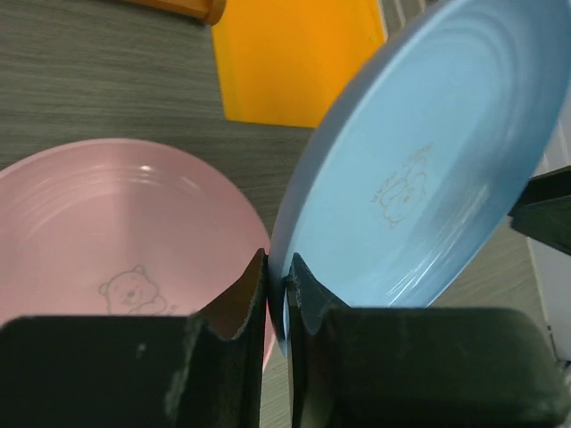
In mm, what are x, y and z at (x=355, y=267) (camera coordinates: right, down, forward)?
(39, 29, 195)

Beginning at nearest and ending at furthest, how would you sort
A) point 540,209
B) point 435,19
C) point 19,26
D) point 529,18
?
point 435,19, point 529,18, point 540,209, point 19,26

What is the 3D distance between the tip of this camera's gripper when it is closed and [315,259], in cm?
2.0

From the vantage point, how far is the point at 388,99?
131mm

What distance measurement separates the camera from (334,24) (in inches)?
15.24

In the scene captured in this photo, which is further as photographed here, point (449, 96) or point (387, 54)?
point (449, 96)

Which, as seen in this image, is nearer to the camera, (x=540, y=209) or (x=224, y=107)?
(x=540, y=209)

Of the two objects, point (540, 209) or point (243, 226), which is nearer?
point (540, 209)

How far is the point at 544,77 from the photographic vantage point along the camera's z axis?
0.552 ft

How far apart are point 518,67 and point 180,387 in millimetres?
196

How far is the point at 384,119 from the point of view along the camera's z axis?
0.448ft

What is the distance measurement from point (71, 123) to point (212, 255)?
12.6 centimetres

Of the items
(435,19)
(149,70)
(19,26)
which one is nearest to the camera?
(435,19)

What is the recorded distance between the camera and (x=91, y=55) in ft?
0.780

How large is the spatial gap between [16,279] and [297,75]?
28.3 centimetres

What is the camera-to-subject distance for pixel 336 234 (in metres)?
0.163

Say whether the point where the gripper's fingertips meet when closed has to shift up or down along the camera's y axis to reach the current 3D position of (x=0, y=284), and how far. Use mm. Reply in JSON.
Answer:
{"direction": "down", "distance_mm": 19}

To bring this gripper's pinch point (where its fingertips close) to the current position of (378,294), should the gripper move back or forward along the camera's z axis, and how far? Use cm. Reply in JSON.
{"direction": "forward", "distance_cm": 7.0}

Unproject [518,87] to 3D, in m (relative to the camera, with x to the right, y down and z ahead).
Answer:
(0.117, -0.065, 0.175)

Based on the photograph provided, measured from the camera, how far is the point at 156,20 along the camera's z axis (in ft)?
0.887

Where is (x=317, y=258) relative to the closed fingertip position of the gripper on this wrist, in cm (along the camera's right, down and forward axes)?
(1.7, 0.1, 1.1)

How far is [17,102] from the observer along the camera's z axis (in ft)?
0.684

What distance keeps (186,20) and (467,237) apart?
27.4 centimetres

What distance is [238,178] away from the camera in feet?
0.952

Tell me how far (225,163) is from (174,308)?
11.9cm

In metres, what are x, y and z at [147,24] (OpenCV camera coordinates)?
(-0.106, -0.147, 0.265)

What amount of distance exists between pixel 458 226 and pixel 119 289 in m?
0.222
